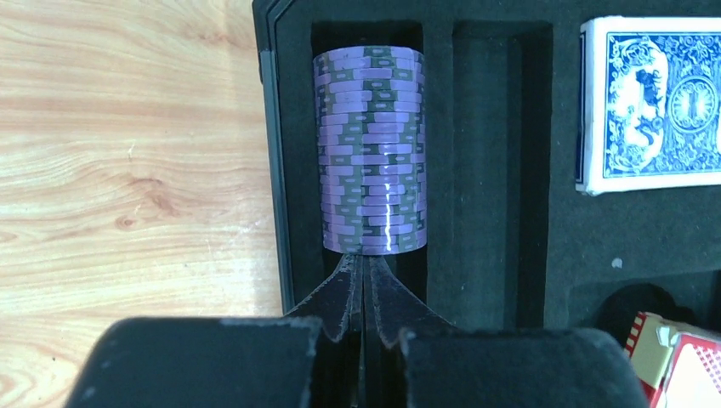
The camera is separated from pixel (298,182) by 13 cm.
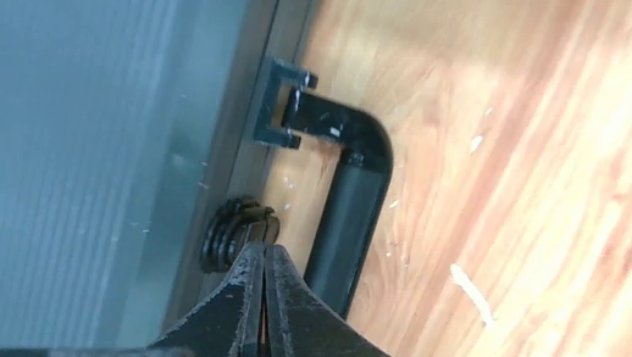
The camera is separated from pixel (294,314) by 9 cm.
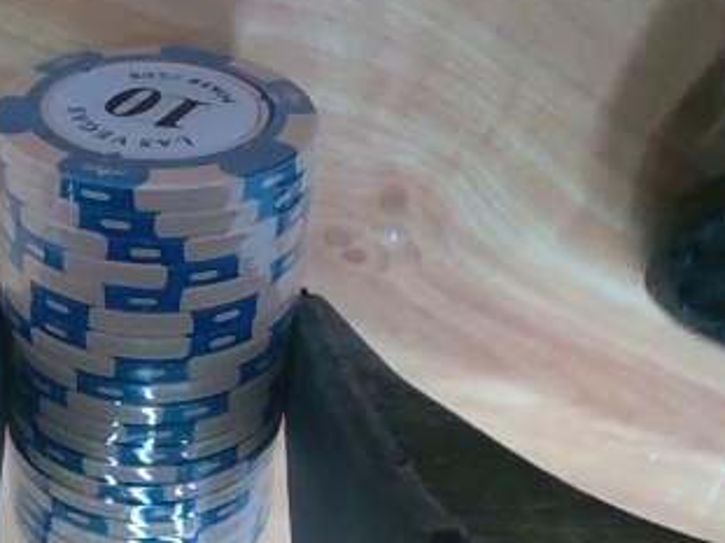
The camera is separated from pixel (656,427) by 22 cm.
